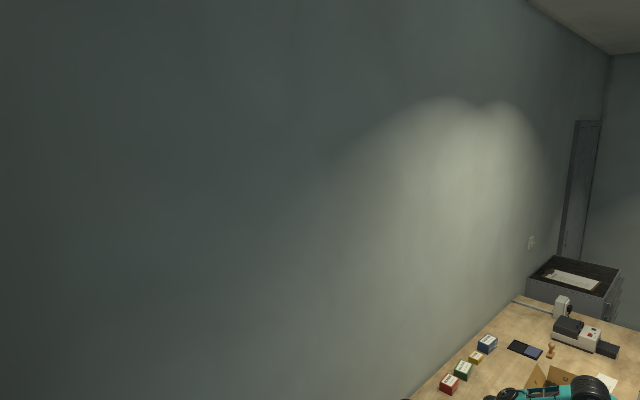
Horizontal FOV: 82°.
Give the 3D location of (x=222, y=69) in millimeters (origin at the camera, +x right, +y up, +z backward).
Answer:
(-211, 282, -799)

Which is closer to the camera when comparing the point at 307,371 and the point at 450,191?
the point at 307,371

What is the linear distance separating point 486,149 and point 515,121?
391mm

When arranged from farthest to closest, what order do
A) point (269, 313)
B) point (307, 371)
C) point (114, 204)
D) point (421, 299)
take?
1. point (421, 299)
2. point (307, 371)
3. point (269, 313)
4. point (114, 204)

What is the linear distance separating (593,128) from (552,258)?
4.337ft

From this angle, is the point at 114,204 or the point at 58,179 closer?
the point at 58,179

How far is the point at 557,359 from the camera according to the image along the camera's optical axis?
1924 mm

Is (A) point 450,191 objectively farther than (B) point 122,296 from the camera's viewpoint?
Yes

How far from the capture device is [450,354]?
6.324 feet

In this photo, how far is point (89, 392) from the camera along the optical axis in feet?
2.328

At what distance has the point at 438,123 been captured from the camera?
4.854 ft

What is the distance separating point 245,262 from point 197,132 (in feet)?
1.106

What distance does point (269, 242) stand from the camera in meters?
0.964

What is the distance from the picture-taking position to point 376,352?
4.643ft

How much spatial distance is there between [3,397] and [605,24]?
10.884ft

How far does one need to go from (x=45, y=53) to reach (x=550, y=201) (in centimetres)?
318.0

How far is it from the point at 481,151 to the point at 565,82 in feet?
4.635

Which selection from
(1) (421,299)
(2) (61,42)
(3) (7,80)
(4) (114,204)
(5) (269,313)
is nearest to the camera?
(3) (7,80)

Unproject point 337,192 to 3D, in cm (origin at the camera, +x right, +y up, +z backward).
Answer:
(5.3, 2.3, -112.0)

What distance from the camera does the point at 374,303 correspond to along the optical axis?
1.354 m

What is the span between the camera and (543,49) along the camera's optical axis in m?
2.215

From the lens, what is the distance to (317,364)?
1.178 metres

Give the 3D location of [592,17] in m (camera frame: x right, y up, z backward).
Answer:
(1.645, 1.102, -2.231)
